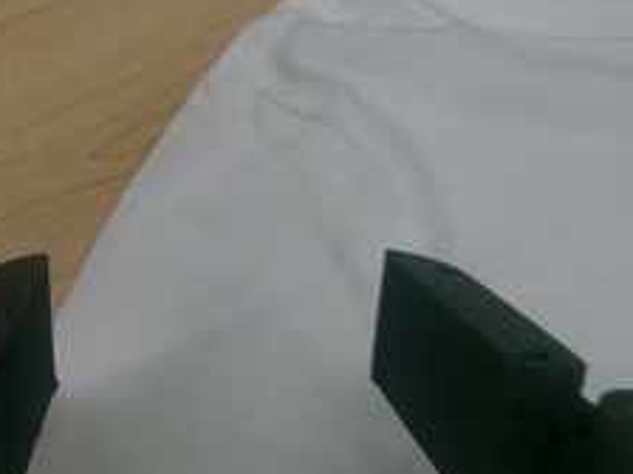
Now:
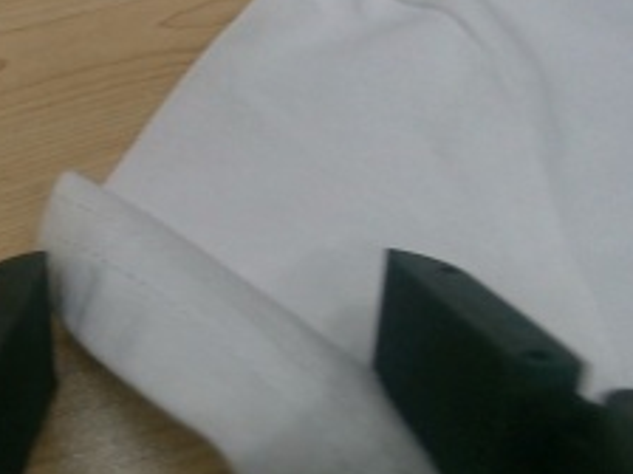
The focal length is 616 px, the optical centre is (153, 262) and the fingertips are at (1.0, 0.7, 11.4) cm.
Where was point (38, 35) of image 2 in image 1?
out of view
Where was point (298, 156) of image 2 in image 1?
[213, 272]
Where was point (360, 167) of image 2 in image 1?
[266, 279]
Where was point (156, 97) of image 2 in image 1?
[94, 226]
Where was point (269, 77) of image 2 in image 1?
[186, 198]
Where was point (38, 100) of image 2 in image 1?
out of view
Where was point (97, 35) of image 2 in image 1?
[38, 173]
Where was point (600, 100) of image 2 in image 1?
[477, 191]
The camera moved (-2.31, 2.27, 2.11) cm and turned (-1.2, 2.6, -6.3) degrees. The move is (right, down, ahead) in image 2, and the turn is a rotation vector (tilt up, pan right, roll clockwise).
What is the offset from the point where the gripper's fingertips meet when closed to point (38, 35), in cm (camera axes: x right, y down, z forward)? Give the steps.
In image 1: out of view, so can't triangulate
Depth by eye ≈ 14.5 cm
Right of the camera = (x - centre x) · depth / focal length = (38 - 153) · 14.5 / 616 = -2.7 cm
Down from the camera = (y - centre y) · depth / focal length = (35 - 262) · 14.5 / 616 = -5.3 cm
From the fingertips = (right, down, depth) - fingertips = (-2.7, -5.3, 14.5) - (1.0, 0.7, 11.4) = (-3.7, -6.0, 3.1) cm
Between the fingers? no
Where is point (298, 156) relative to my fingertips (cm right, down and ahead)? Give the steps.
In image 1: (213, 272)
Lens distortion: small
With the camera's turn undone = (213, 272) rotated by (1.2, -2.6, 6.3) degrees = (184, 264)
Shift in x = 184 - 298 = -114 px
Pixels from centre = 184 - 153 = 31 px
Depth = (focal length · move right - pixels from centre · move ahead) / shift = (616 · (-2.31) - 31 · 2.11) / (-114) = (-1422.96 - 65.41) / (-114) = -1488.37 / (-114) = 13.1 cm
Right of the camera = (x - centre x) · depth / focal length = (298 - 153) · 13.1 / 616 = 3.1 cm
Down from the camera = (y - centre y) · depth / focal length = (156 - 262) · 13.1 / 616 = -2.3 cm
From the fingertips = (right, down, depth) - fingertips = (3.1, -2.3, 13.1) - (1.0, 0.7, 11.4) = (2.1, -3.0, 1.7) cm
Between the fingers? no
